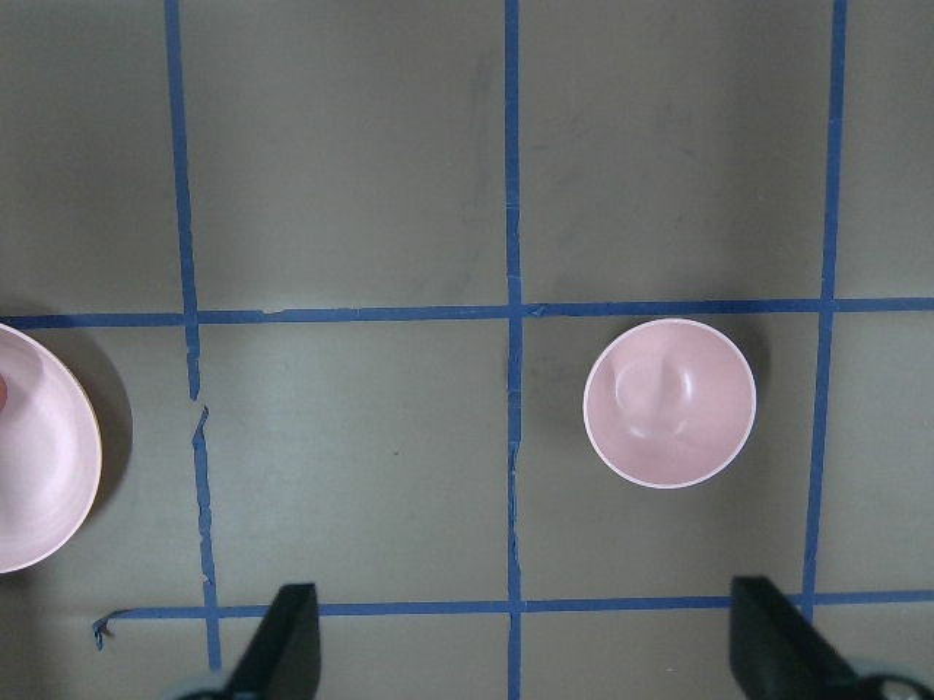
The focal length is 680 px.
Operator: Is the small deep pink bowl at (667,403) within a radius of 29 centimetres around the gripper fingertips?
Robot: No
